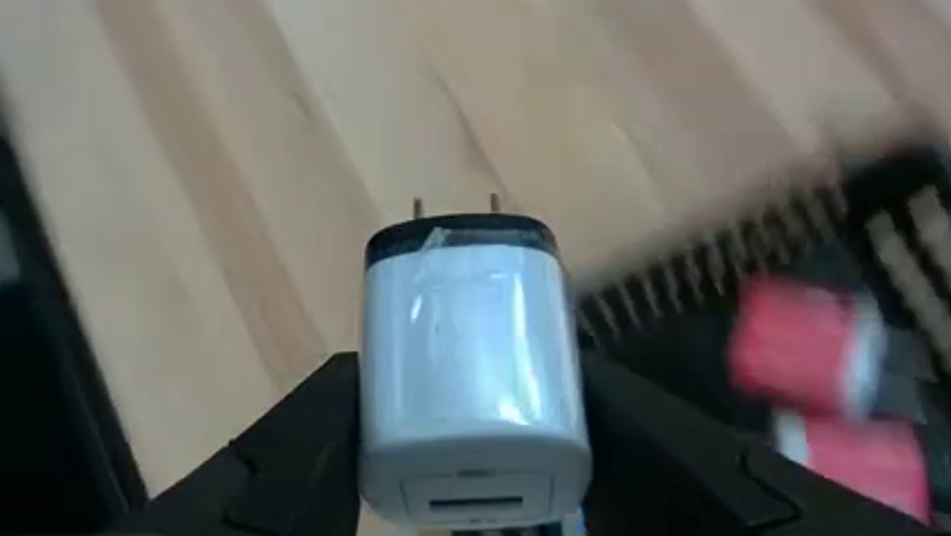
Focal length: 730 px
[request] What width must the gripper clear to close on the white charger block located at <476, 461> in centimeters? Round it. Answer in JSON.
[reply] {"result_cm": 3}
